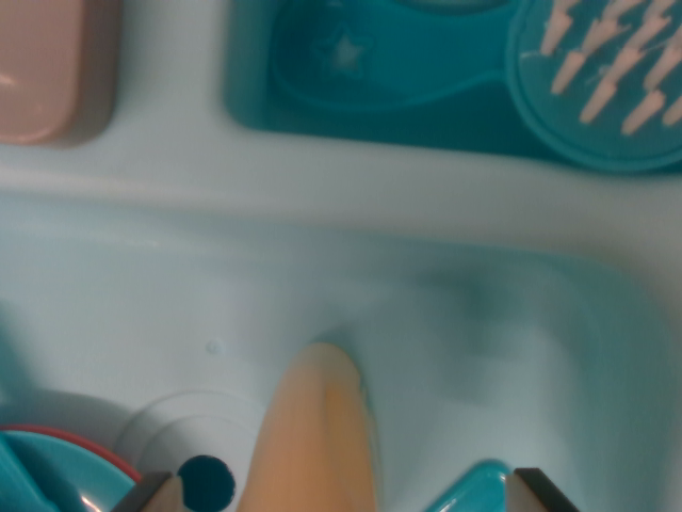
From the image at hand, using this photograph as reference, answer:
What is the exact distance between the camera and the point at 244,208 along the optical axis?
0.121 meters

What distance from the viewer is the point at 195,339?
188 mm

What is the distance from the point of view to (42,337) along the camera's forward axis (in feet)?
0.620

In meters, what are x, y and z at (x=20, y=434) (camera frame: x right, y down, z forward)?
(-0.087, 0.046, 0.177)

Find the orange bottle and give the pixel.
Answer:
(314, 427)

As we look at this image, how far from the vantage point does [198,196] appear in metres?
0.121

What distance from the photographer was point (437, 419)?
0.188 m

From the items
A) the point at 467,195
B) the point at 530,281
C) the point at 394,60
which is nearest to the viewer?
the point at 467,195

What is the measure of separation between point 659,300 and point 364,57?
0.273 feet

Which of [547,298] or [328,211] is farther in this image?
[547,298]

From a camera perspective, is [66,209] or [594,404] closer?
[594,404]

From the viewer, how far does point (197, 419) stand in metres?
0.192

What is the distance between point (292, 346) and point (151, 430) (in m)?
0.049

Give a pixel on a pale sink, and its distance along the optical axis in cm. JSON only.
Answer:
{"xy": [448, 321], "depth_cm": 18.6}

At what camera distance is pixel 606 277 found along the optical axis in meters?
0.132

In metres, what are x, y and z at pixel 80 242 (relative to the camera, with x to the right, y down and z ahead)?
(-0.075, -0.006, 0.185)

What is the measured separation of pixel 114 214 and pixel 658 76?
0.139 meters

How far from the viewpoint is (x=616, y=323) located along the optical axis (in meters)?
0.147

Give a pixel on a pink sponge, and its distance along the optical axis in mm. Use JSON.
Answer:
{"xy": [43, 69], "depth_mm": 105}

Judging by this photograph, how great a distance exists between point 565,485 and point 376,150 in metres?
0.110
